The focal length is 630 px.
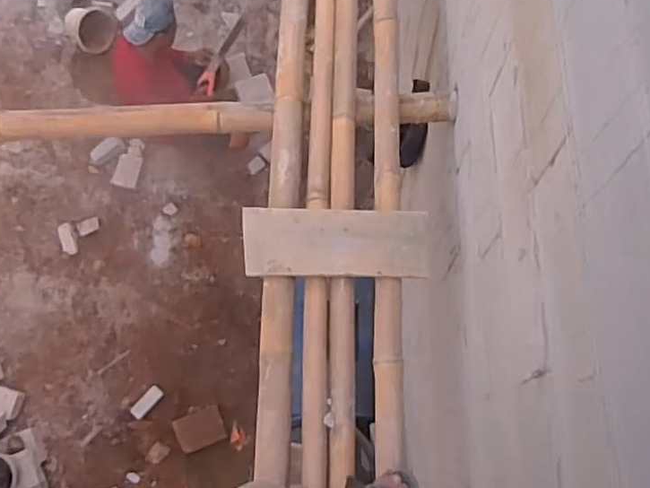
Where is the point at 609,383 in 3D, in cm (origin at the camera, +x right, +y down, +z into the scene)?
(31.9, 15.6, 70.3)

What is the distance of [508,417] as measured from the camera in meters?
1.156

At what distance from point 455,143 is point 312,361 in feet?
2.332

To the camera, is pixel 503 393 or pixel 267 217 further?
pixel 267 217

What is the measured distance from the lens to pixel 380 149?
159.5cm

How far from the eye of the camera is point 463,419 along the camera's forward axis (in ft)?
5.057

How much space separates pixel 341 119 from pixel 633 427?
1.130 m

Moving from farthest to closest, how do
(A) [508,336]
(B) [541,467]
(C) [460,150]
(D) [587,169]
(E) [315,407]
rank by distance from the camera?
1. (C) [460,150]
2. (E) [315,407]
3. (A) [508,336]
4. (B) [541,467]
5. (D) [587,169]

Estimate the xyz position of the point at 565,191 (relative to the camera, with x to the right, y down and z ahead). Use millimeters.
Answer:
(331, -72, 869)

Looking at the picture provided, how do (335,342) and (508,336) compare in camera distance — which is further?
(335,342)

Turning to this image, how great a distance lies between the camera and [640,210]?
0.623 meters

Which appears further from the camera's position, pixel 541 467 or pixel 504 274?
pixel 504 274

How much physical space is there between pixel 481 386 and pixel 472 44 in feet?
2.577

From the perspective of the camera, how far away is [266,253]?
146.8cm

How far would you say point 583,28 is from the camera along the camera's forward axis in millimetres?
791

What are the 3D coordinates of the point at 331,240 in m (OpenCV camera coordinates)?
(0.015, -0.007, 1.487)

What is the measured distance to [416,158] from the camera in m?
2.513

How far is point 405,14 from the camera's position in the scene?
99.95 inches

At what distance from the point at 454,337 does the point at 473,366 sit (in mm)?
210

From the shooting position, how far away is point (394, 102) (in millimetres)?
1620

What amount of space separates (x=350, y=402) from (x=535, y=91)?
789mm

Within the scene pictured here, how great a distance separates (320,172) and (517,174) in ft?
1.958

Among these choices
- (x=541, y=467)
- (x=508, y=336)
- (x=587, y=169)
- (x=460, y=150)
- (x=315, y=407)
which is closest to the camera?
(x=587, y=169)
